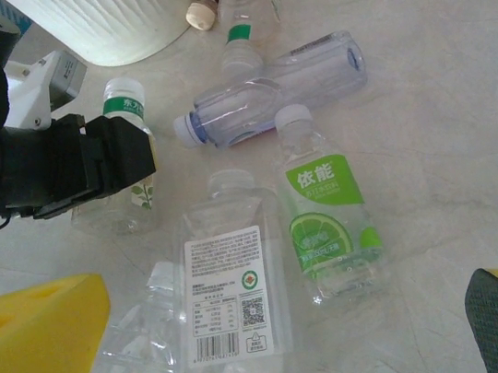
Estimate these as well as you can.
Is my end effector aligned on the labelled bottle near (336, 239) inside 4 cm?
[a] No [b] Yes
a
Is the white-labelled bottle near (126, 212) within a radius of 16 cm around the gripper fingertips?
[a] Yes [b] No
b
What's the approach-axis offset to the labelled bottle near (336, 239) from the fingertips?
[a] 11.9 cm [b] 20.4 cm [c] 35.0 cm [d] 7.0 cm
a
